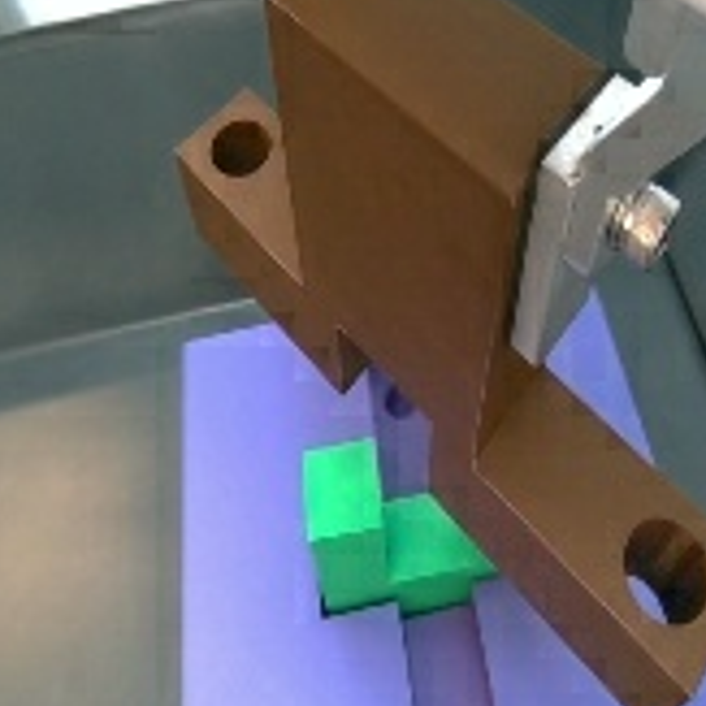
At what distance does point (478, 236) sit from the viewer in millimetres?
115

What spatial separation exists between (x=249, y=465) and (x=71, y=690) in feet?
0.42

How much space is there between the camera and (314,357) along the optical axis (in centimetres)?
20.8

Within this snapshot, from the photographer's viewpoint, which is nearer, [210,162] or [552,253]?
[552,253]

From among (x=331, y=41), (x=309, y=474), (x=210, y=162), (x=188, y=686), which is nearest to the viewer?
(x=331, y=41)

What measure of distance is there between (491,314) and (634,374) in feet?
1.04

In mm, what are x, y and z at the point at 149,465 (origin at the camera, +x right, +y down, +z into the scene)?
(-121, 50, 408)

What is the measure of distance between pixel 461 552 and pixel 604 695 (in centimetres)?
7.3

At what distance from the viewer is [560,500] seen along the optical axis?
160mm

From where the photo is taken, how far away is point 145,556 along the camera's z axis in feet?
1.26

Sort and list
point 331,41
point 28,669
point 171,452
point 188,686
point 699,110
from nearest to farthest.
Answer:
point 699,110
point 331,41
point 188,686
point 28,669
point 171,452

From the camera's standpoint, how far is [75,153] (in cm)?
39.4

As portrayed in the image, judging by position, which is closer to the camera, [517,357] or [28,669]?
[517,357]

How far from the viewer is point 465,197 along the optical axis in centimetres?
11.3

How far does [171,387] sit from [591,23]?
304 millimetres

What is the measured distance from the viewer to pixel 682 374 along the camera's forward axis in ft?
1.32

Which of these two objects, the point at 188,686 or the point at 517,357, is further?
the point at 188,686

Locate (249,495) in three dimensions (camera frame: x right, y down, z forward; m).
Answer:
(-0.050, 0.052, 0.335)

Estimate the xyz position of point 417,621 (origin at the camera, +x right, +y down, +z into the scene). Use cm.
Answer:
(3.1, 9.5, 32.0)

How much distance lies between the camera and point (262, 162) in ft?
0.73

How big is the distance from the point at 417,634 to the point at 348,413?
8.9 cm

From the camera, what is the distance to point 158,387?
1.422 feet

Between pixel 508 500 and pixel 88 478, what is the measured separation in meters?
0.32
